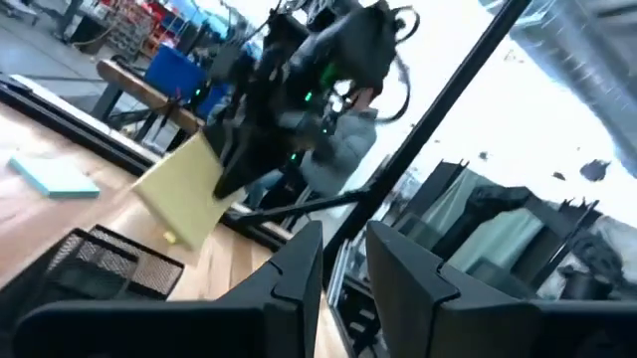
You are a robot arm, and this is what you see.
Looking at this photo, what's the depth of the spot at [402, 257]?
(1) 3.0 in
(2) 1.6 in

(1)

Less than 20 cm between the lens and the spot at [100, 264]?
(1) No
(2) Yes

(1)

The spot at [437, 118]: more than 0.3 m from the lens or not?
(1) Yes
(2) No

(1)

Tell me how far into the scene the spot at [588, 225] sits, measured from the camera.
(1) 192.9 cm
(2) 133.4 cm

(1)

